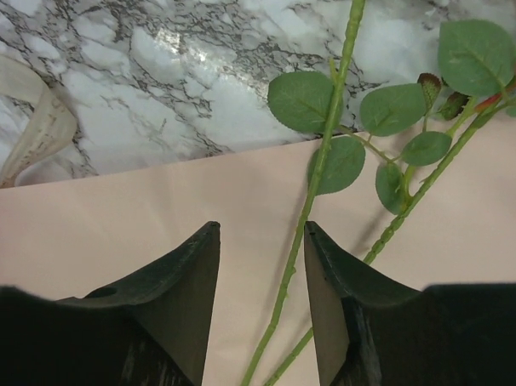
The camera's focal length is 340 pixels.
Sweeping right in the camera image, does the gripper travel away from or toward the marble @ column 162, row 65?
away from
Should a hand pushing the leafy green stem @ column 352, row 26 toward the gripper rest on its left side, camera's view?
no
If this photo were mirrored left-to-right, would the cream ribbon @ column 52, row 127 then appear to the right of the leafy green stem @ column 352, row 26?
yes
